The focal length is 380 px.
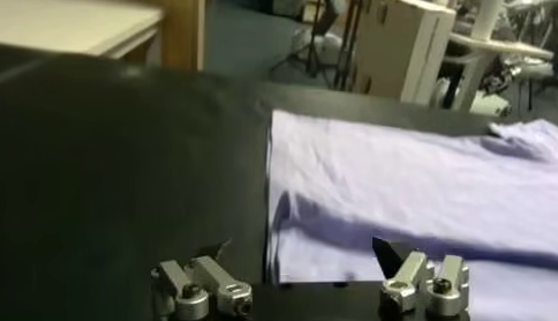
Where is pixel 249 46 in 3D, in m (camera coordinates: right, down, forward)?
(-0.319, -1.239, 4.135)

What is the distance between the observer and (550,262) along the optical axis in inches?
11.65

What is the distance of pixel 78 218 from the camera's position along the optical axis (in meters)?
0.274

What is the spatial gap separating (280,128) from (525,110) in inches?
147.96

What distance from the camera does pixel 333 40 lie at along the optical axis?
3.646 meters

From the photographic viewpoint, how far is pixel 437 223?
1.073 ft

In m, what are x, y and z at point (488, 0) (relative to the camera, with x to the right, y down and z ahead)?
(0.714, -0.544, 1.257)

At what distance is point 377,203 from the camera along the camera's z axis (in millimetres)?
338

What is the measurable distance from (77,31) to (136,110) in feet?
1.370

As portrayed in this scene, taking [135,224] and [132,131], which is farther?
[132,131]

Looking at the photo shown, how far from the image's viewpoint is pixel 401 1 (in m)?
1.368

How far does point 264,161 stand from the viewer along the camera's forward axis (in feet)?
1.258

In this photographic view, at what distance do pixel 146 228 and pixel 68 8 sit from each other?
0.834 m

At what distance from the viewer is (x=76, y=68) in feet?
1.732

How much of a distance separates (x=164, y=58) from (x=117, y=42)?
1.384 feet

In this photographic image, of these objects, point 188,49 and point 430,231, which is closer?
point 430,231

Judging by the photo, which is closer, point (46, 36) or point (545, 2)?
point (46, 36)

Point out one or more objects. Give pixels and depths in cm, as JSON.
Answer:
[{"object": "shirt", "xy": [474, 192], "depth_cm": 38.5}]
